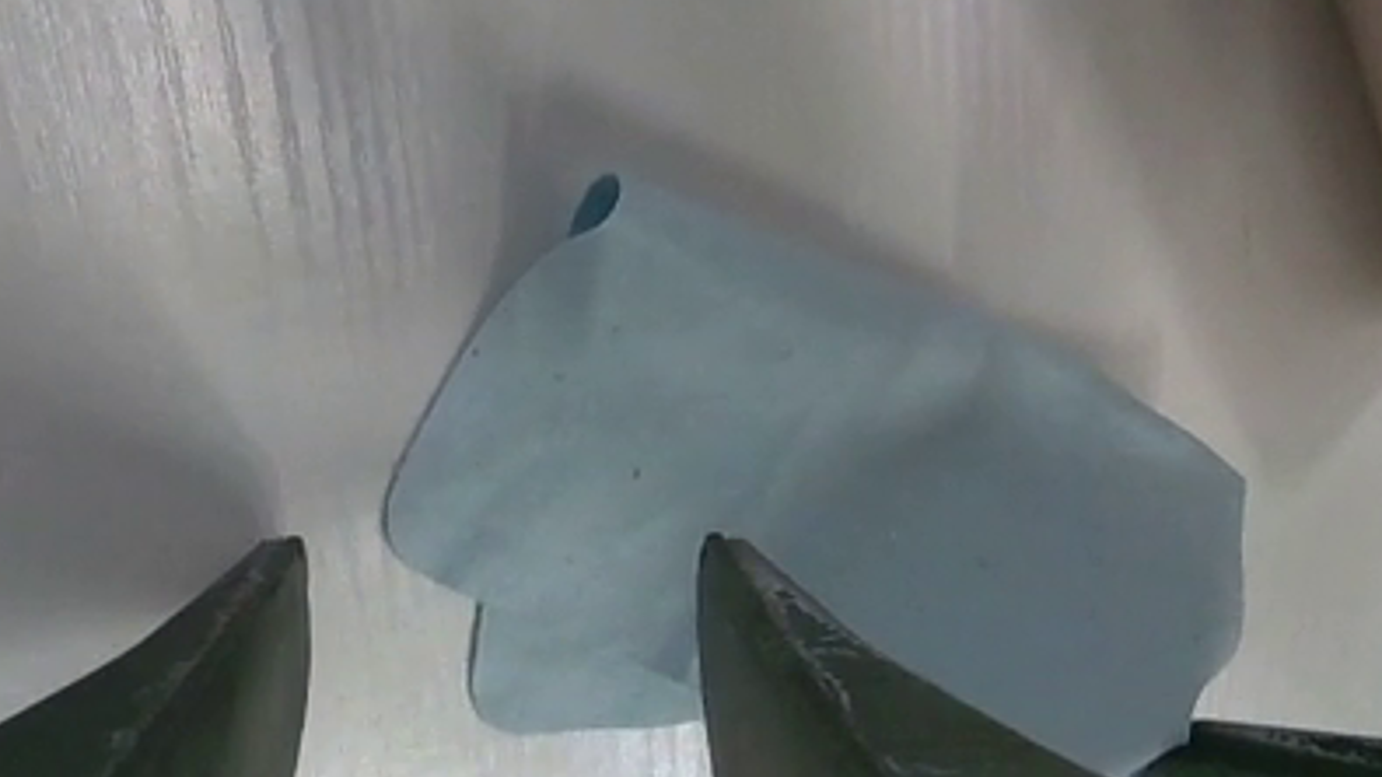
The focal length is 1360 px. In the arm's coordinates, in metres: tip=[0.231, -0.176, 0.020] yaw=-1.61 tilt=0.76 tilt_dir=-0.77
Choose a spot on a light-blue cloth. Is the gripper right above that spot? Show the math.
Light-blue cloth: pixel (687, 376)
Going straight down, the gripper lands at: (424, 513)
Offset right in the image ≈ 0.040 m
Offset up in the image ≈ 0.010 m
Image right, in the arm's axes = (cos(yaw), sin(yaw)) = (cos(-1.61), sin(-1.61)) = (-0.039, -0.999)
Image up, in the arm's axes = (-sin(yaw), cos(yaw)) = (0.999, -0.039)
Move = offset right × image right + offset up × image up = 0.040 × (-0.039, -0.999) + 0.010 × (0.999, -0.039) = (0.008, -0.040) m
Target = tip + move = (0.231, -0.176) + (0.008, -0.040) = (0.239, -0.216) m
Distance to move = √(0.008² + (-0.040)²) = 0.041 m
Lined up (within 0.02 m)? 0.041 ≥ 0.02, so no
